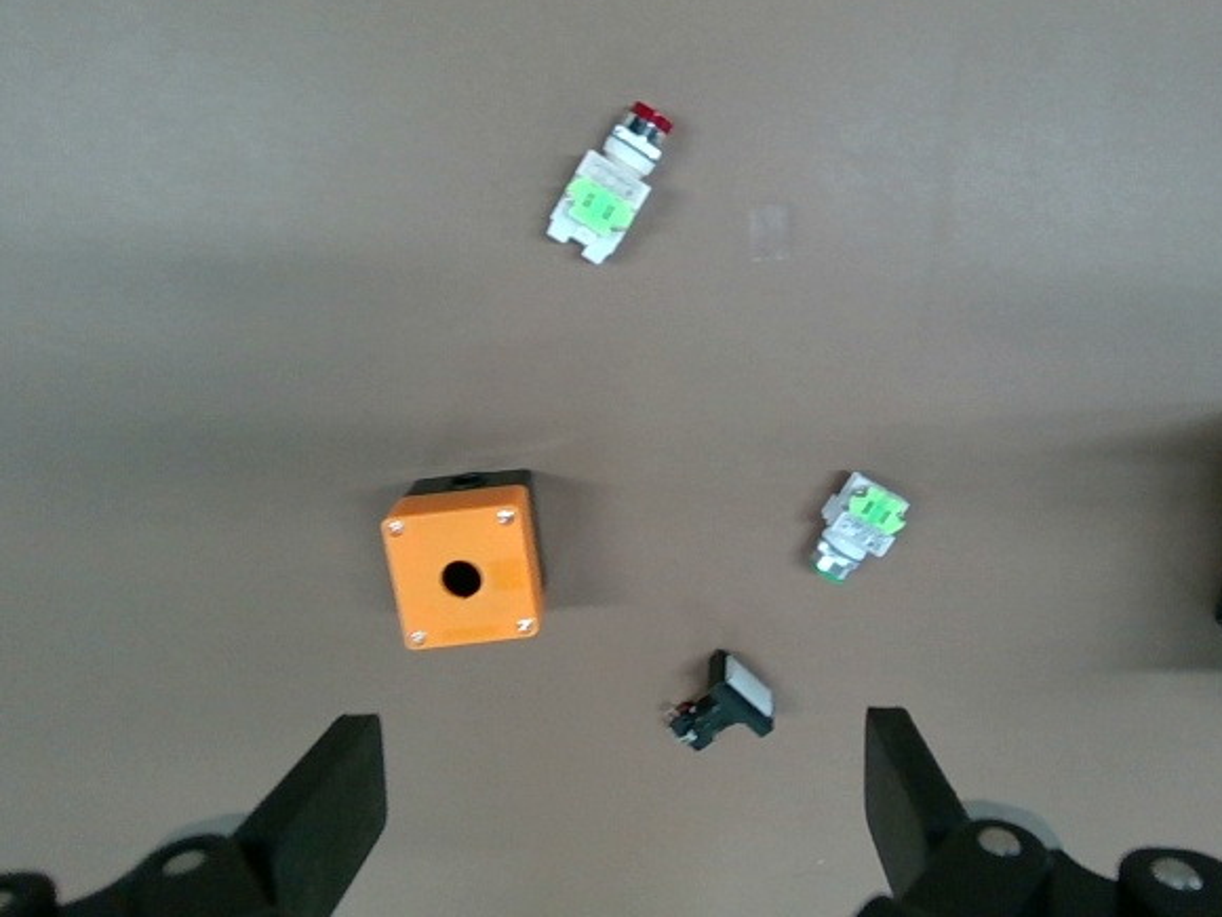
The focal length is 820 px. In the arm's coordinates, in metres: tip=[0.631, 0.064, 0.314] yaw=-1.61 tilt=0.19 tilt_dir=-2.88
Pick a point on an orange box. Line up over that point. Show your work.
Orange box: pixel (460, 536)
Spot straight below the gripper: (630, 381)
Error right in the picture ≈ -0.091 m
Error up in the picture ≈ -0.065 m
Picture right, in the arm's axes = (cos(yaw), sin(yaw)) = (cos(-1.61), sin(-1.61)) = (-0.039, -0.999)
Picture up, in the arm's axes = (-sin(yaw), cos(yaw)) = (0.999, -0.039)
Move = error right × picture right + error up × picture up = -0.091 × (-0.039, -0.999) + (-0.065) × (0.999, -0.039) = (-0.061, 0.093) m
Target = tip + move = (0.631, 0.064) + (-0.061, 0.093) = (0.570, 0.157) m
Length of the move = √((-0.061)² + 0.093²) = 0.111 m
Lined up already (within 0.02 m)? 0.111 ≥ 0.02, so no
